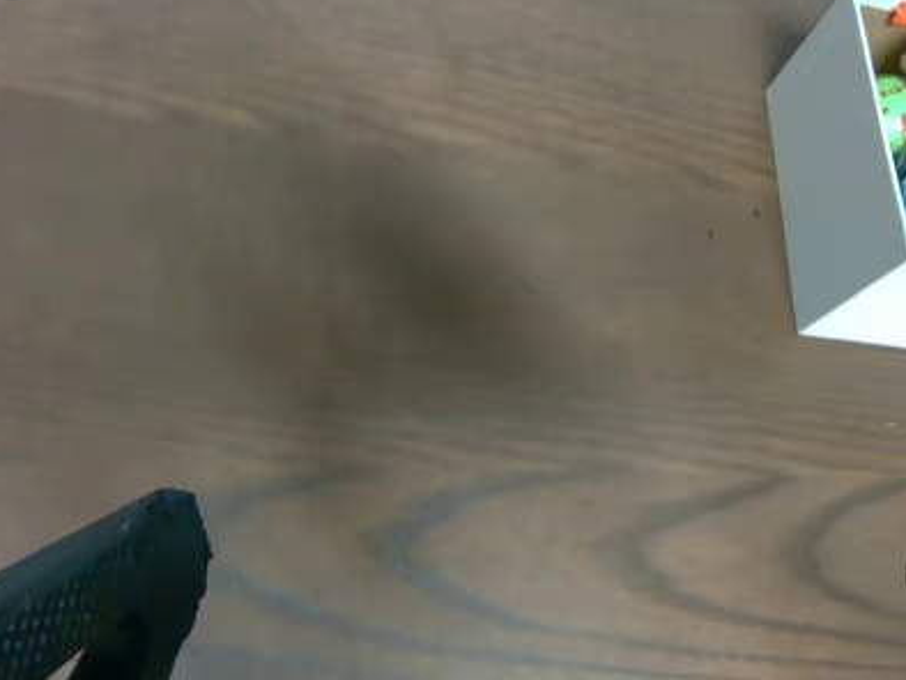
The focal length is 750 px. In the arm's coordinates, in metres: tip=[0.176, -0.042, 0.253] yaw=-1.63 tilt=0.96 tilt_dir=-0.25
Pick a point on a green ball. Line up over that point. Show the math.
Green ball: at (904, 104)
Where the gripper would land: (382, 615)
Offset right in the image ≈ 0.273 m
Offset up in the image ≈ 0.282 m
Image right, in the arm's axes = (cos(yaw), sin(yaw)) = (cos(-1.63), sin(-1.63)) = (-0.059, -0.998)
Image up, in the arm's axes = (-sin(yaw), cos(yaw)) = (0.998, -0.059)
Move = offset right · image right + offset up · image up = 0.273 · (-0.059, -0.998) + 0.282 · (0.998, -0.059) = (0.265, -0.289) m
Goal = tip + move = (0.176, -0.042) + (0.265, -0.289) = (0.441, -0.331) m
Length of the move = √(0.265² + (-0.289)²) = 0.392 m
Lined up already (within 0.02 m)? 0.392 ≥ 0.02, so no
